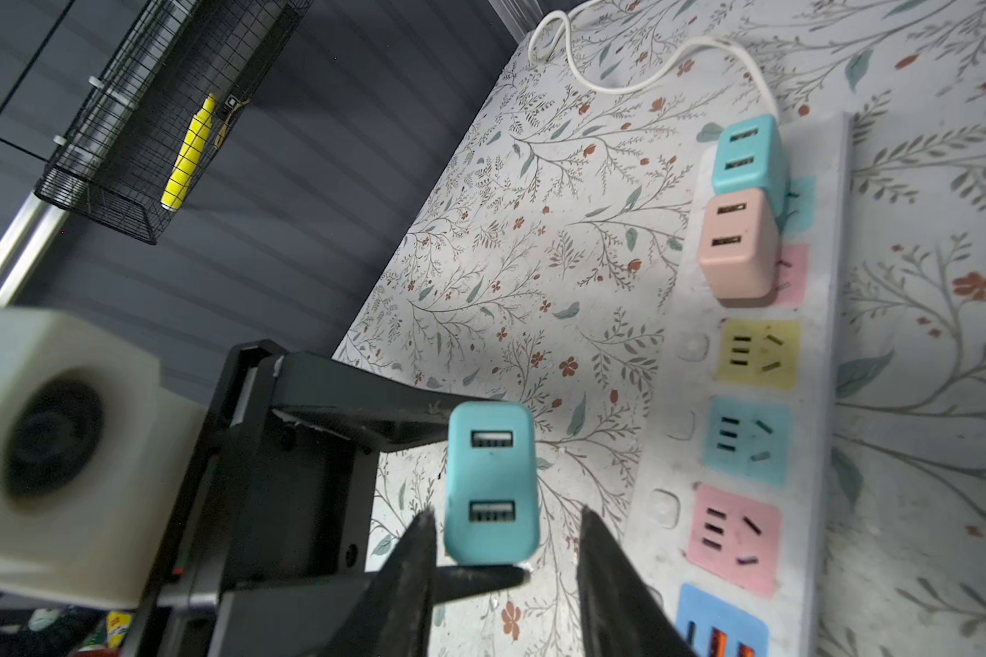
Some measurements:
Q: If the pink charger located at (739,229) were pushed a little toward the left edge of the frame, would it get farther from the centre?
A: no
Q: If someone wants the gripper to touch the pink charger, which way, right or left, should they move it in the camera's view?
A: right
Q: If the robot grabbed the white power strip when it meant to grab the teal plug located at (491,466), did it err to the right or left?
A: right
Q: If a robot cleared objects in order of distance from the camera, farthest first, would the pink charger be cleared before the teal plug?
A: yes
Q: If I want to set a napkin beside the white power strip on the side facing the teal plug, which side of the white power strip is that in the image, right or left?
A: left
